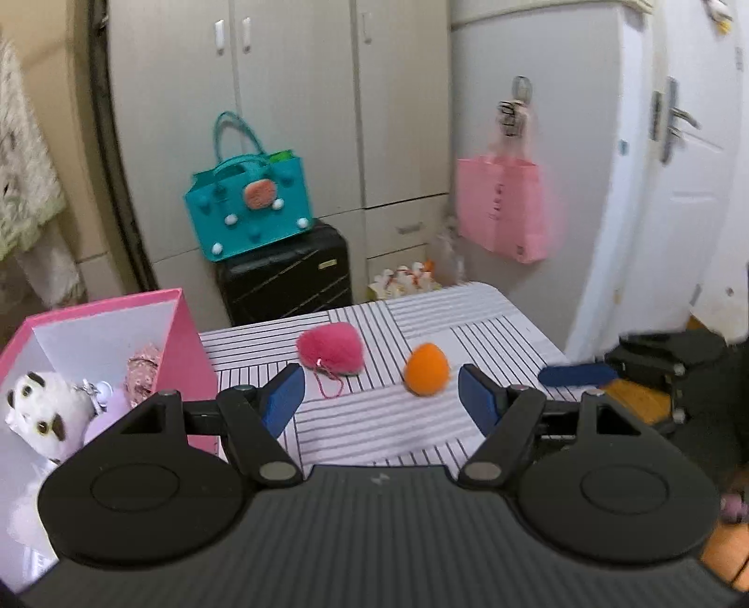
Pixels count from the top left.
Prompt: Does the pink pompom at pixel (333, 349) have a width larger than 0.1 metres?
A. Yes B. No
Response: B

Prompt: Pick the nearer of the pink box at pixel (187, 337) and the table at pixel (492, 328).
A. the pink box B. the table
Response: A

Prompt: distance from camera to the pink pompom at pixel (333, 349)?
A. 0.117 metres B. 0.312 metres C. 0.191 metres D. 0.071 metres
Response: B

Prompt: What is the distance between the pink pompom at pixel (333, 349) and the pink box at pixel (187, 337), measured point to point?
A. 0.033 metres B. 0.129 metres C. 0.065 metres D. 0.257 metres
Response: B

